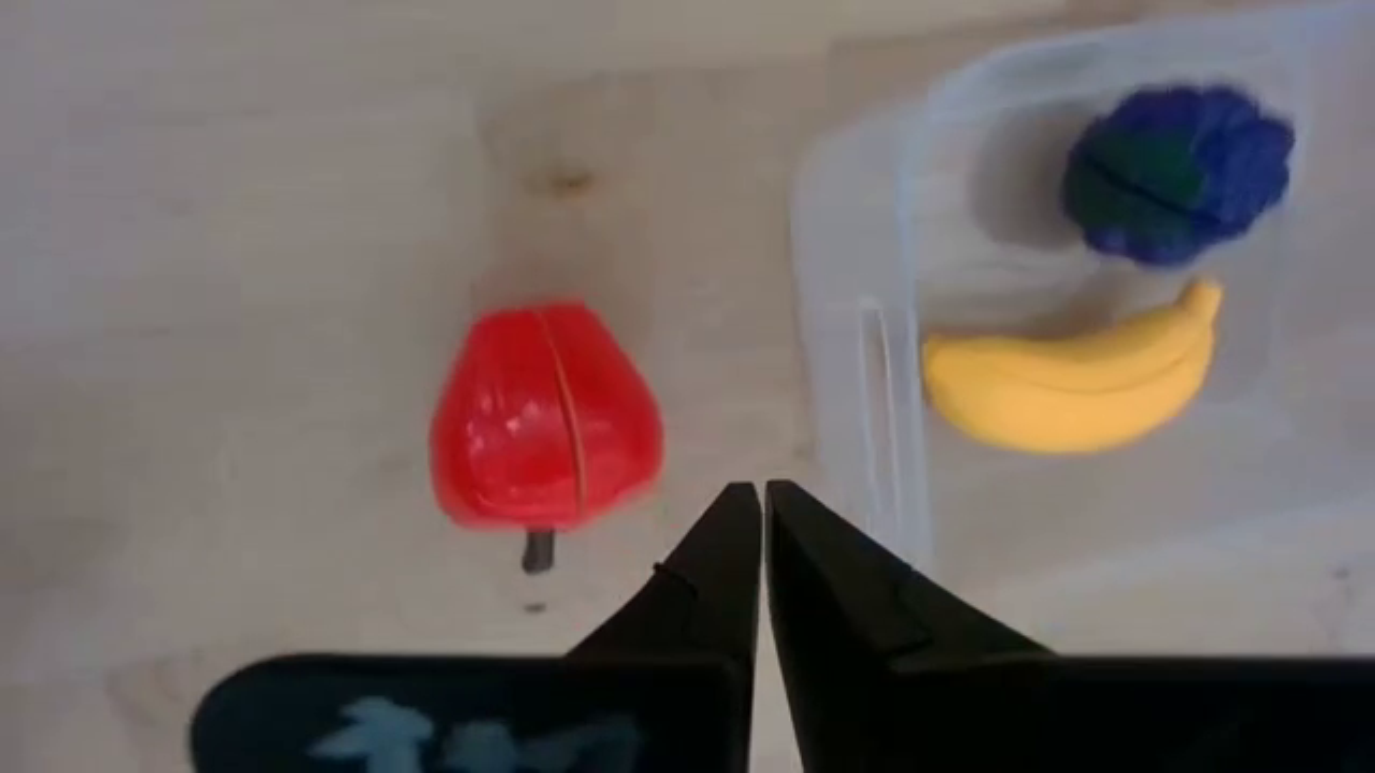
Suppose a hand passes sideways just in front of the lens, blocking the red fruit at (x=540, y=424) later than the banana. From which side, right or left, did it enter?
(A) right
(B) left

A

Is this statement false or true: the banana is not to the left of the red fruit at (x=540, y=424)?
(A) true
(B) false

A

